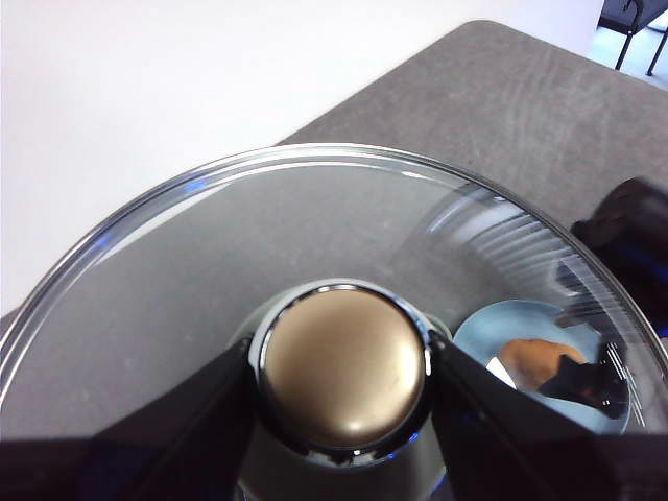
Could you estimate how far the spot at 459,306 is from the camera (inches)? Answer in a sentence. Looking through the camera, the spot at 459,306 is about 20.1 in away.
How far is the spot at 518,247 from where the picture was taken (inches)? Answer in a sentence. The spot at 518,247 sits 7.9 in from the camera.
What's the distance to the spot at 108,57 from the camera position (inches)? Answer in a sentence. The estimated depth of the spot at 108,57 from the camera is 23.3 in.
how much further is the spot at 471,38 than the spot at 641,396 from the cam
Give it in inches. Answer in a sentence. From the viewpoint, the spot at 471,38 is farther than the spot at 641,396 by approximately 33.5 in.
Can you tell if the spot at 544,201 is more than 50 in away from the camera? No
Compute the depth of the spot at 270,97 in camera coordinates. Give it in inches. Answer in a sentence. From the lens, the spot at 270,97 is about 31.7 in away.
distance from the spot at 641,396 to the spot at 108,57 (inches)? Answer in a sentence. Measured point to point, the spot at 641,396 and the spot at 108,57 are 25.6 in apart.
